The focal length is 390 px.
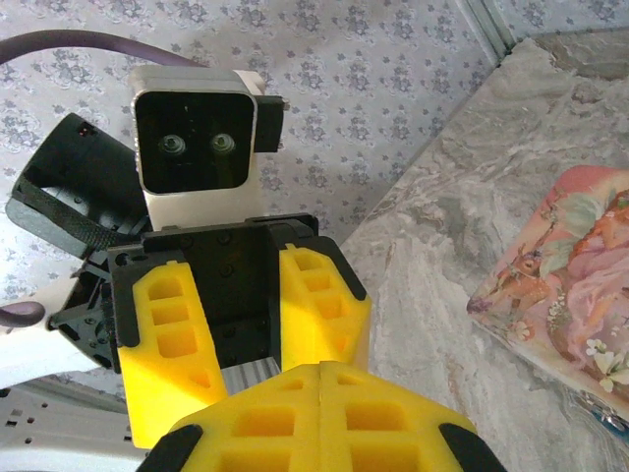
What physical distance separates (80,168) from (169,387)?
15.3 centimetres

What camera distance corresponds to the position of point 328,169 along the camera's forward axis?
0.713 meters

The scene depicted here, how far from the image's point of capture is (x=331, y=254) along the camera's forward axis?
15.8 cm

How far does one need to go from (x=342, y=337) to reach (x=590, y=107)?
1.768ft

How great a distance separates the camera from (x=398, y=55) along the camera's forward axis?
2.217 feet

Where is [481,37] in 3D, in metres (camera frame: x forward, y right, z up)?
(0.711, 0.309, 0.372)

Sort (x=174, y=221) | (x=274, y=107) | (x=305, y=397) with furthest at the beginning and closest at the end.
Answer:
(x=174, y=221) > (x=274, y=107) > (x=305, y=397)

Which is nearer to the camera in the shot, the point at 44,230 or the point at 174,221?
the point at 174,221

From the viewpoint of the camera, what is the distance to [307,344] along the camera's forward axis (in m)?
0.136

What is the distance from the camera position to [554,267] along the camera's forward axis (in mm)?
320

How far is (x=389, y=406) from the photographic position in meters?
0.071

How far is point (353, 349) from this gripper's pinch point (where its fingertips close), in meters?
0.029

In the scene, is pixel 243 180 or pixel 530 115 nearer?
pixel 243 180

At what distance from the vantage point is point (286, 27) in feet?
1.959

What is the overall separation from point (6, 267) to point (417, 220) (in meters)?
0.637

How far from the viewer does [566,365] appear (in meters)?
0.275

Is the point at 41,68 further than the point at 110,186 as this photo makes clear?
Yes

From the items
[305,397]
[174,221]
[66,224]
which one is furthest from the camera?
[66,224]

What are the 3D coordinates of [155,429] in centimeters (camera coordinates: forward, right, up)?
(10.8, -4.5, -5.5)

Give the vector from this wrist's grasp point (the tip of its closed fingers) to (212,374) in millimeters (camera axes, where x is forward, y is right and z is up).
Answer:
(13, -30, -3)

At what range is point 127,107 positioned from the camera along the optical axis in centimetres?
56.4

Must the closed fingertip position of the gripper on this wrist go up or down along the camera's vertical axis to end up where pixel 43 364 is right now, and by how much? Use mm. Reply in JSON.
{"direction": "down", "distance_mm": 55}

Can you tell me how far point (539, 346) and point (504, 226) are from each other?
0.718 feet

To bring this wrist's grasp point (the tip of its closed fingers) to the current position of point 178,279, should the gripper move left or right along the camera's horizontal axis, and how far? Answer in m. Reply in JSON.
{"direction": "left", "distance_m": 0.049}

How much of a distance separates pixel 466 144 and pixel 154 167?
57.2cm

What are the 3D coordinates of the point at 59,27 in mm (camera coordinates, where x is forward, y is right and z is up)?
(503, -339, 277)

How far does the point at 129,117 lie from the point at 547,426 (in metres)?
0.638
